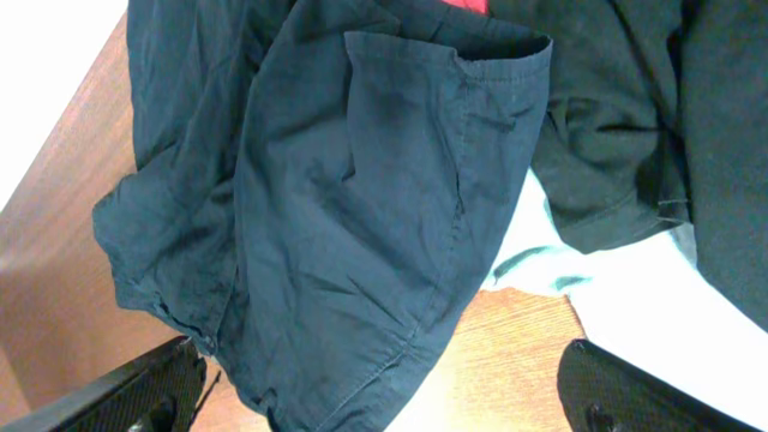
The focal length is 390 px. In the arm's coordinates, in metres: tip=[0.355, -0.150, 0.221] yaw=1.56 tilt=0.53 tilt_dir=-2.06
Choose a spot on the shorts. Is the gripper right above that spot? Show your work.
Shorts: at (348, 205)
Spot straight below the gripper: (520, 212)
Gap right in the image ≈ -0.135 m
Gap up in the image ≈ -0.002 m
Image right, in the arm's axes = (cos(yaw), sin(yaw)) = (cos(1.56), sin(1.56)) = (0.011, 1.000)
Image up, in the arm's axes = (-sin(yaw), cos(yaw)) = (-1.000, 0.011)
Move = gap right × image right + gap up × image up = -0.135 × (0.011, 1.000) + (-0.002) × (-1.000, 0.011) = (0.001, -0.135) m
New position = tip + move = (0.355, -0.150) + (0.001, -0.135) = (0.356, -0.285) m
Length of the move = √(0.001² + (-0.135)²) = 0.135 m
Lined up (within 0.02 m)? 0.135 ≥ 0.02, so no
